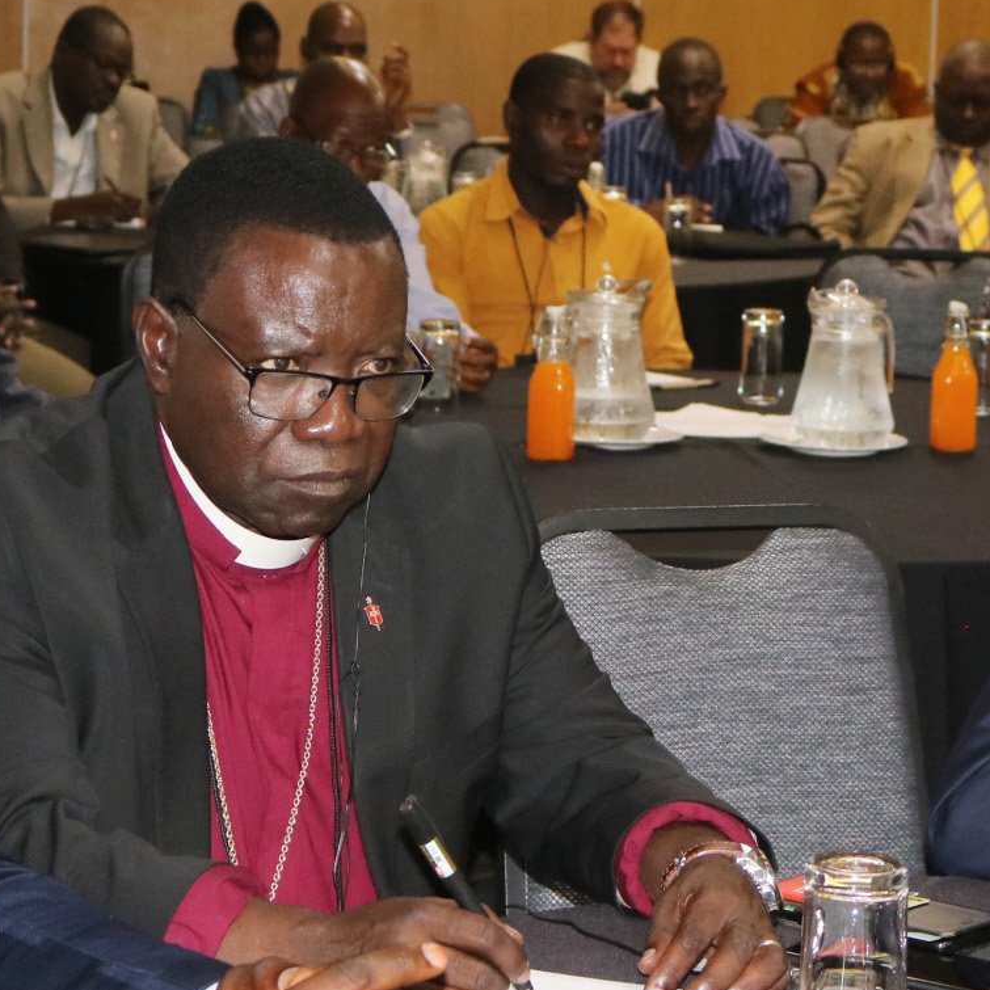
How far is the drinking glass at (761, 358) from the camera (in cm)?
448.4
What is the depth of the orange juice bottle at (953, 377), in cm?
401.6
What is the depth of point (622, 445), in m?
3.982
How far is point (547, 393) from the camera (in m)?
3.848
